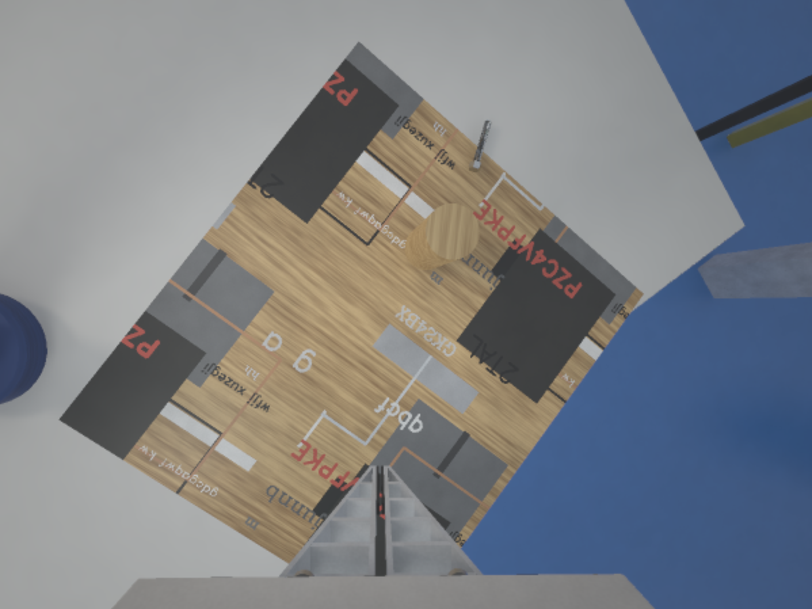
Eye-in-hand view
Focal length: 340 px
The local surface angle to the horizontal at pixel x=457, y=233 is 0°.
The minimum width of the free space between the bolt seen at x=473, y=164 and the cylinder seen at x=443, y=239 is 0.061 m.
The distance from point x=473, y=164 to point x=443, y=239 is 0.109 m.
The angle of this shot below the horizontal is 78°.
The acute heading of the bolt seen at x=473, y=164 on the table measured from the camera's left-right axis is 73°.
